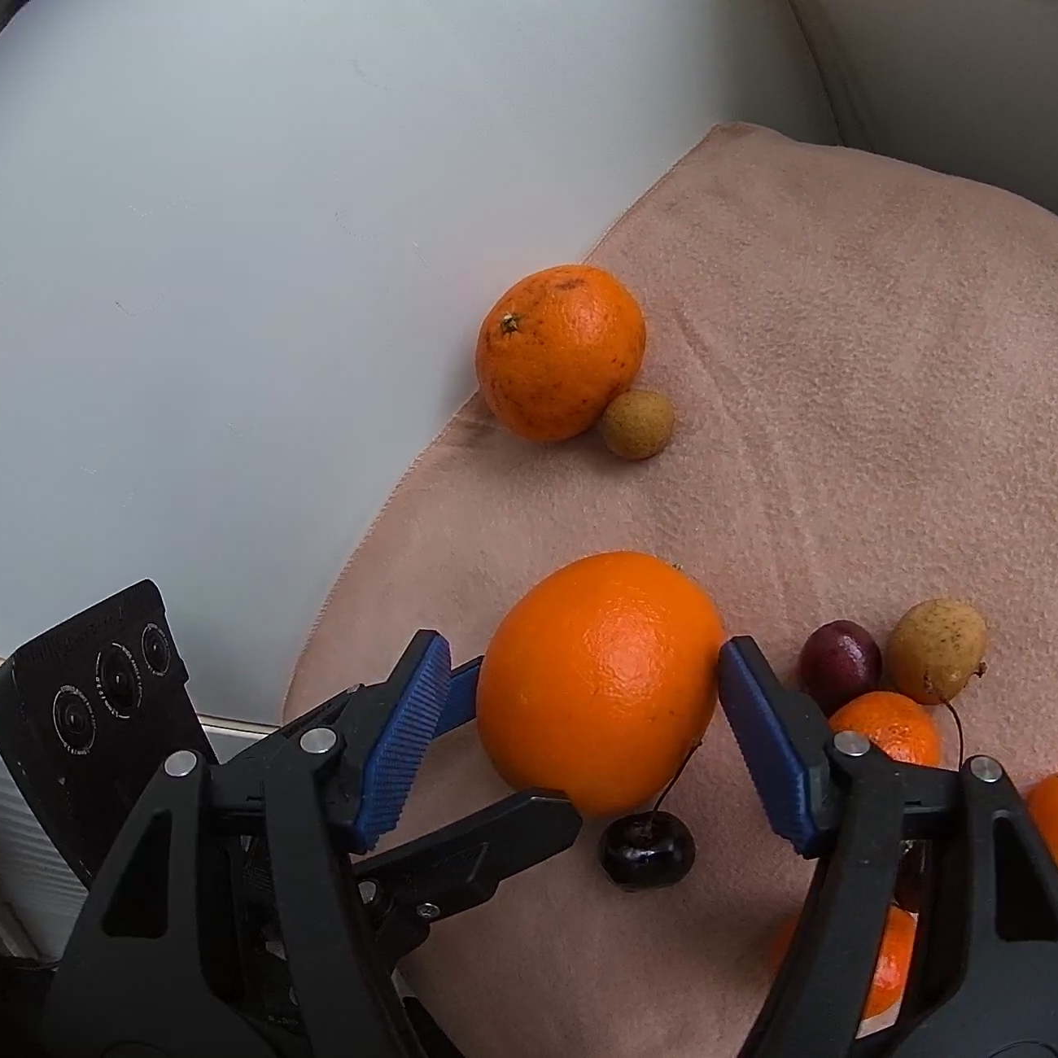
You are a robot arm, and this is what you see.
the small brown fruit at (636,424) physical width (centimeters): 2.6
